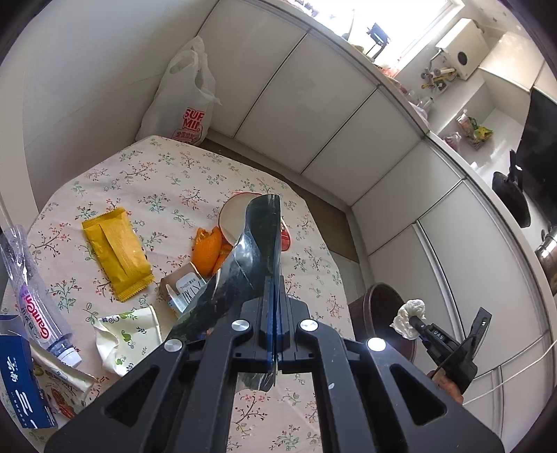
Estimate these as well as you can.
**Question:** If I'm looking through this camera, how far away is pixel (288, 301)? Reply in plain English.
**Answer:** It's 99 millimetres away.

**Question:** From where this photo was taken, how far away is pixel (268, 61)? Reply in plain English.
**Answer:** It's about 684 millimetres away.

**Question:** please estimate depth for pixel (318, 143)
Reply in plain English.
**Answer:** About 980 millimetres.

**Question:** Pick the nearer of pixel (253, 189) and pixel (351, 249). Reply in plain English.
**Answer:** Closer: pixel (253, 189)

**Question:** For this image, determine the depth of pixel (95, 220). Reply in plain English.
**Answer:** 230 millimetres or so.

